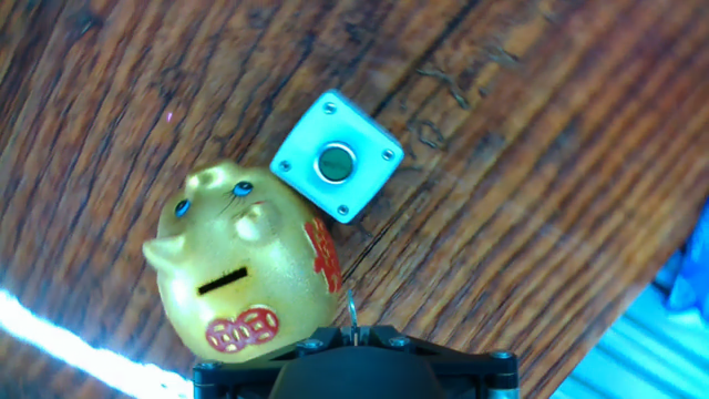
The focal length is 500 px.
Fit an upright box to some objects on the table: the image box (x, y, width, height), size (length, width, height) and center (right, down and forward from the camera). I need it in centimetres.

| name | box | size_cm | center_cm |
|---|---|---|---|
| gold piggy bank | [143, 161, 198, 201] | [12.8, 11.7, 12.6] | [-7.7, 3.2, 38.6] |

